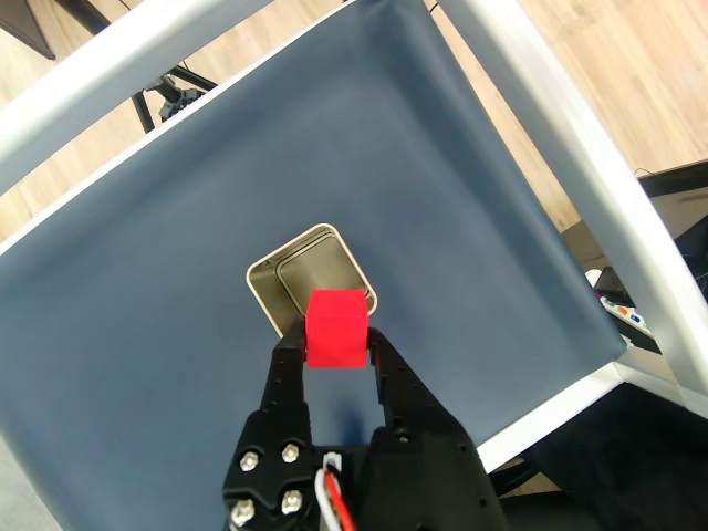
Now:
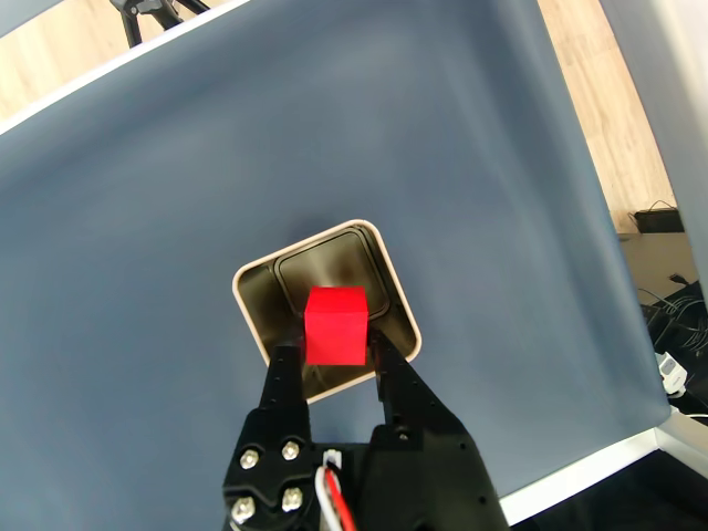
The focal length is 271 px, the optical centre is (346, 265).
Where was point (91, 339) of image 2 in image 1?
[144, 339]
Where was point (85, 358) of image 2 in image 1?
[142, 355]
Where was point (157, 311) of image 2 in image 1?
[191, 311]
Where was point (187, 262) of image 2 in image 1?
[209, 270]
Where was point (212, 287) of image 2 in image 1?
[231, 286]
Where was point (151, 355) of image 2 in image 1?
[191, 346]
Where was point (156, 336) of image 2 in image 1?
[193, 331]
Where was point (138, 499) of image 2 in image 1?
[197, 459]
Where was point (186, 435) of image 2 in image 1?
[227, 404]
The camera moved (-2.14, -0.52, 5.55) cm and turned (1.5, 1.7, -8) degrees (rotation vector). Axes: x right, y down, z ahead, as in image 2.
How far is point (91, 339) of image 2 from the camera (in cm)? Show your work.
Match in image 1: (144, 339)
Lens distortion: small
Corrected for the turn = (144, 339) rotated by (-1.5, -1.7, 8) degrees = (121, 318)
Parallax in x = 121 - 91 = 30 px
Pixels from centre = 121 - 346 = -225 px
Depth = (focal length * move right - pixels from centre * move ahead) / parallax = (271 * (-2.14) - (-225) * 5.55) / 30 = (-579.94 - (-1248.75)) / 30 = 668.81 / 30 = 22.3 cm
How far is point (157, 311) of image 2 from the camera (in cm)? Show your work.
Match in image 1: (191, 311)
Lens distortion: small
Corrected for the turn = (191, 311) rotated by (-1.5, -1.7, 8) degrees = (174, 296)
Parallax in x = 174 - 157 = 17 px
Pixels from centre = 174 - 346 = -172 px
Depth = (focal length * move right - pixels from centre * move ahead) / parallax = (271 * (-2.14) - (-172) * 5.55) / 17 = (-579.94 - (-954.6)) / 17 = 374.66 / 17 = 22.0 cm
